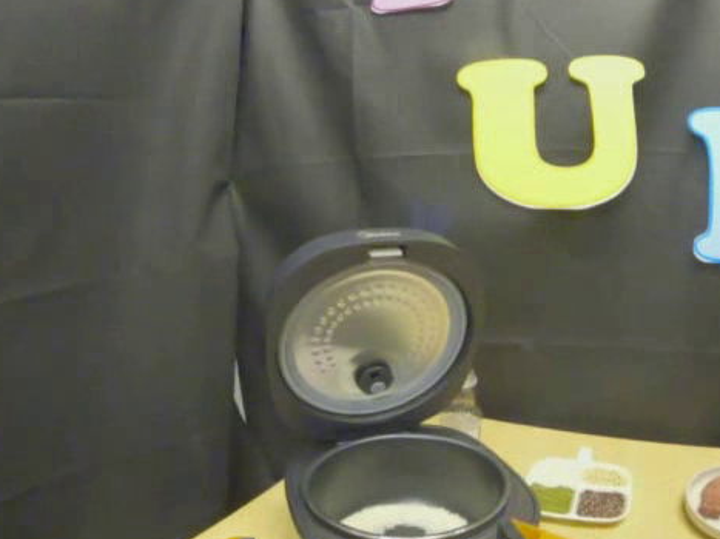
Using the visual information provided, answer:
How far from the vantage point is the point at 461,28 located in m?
0.902

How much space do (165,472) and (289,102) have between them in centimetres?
98.3

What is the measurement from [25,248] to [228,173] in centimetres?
50.6

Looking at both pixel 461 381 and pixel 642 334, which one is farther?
pixel 642 334

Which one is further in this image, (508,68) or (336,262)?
(508,68)

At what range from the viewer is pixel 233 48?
1083 mm

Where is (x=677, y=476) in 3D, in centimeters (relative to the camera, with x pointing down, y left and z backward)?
(38.8, -53.8, -63.6)

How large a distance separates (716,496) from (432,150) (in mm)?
882

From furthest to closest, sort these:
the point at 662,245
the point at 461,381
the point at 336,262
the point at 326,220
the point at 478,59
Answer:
1. the point at 326,220
2. the point at 478,59
3. the point at 662,245
4. the point at 461,381
5. the point at 336,262

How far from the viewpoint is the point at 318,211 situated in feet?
3.495

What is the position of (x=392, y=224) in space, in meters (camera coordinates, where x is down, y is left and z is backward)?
(-0.108, -0.066, -1.013)

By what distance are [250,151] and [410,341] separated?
743 mm

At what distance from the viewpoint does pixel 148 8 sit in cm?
89.3

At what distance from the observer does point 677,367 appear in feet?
2.547

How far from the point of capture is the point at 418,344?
0.588 m

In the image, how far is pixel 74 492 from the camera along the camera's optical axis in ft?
2.560

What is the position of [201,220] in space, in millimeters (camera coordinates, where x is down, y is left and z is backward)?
(-126, 351, -1047)

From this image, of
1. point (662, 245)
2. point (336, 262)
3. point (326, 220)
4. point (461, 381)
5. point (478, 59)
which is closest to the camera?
point (336, 262)

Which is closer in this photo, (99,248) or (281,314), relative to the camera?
(281,314)

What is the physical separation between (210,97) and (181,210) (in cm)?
31.1

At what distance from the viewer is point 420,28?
0.940 meters

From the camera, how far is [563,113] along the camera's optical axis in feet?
2.745

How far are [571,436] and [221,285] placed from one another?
82.9 centimetres
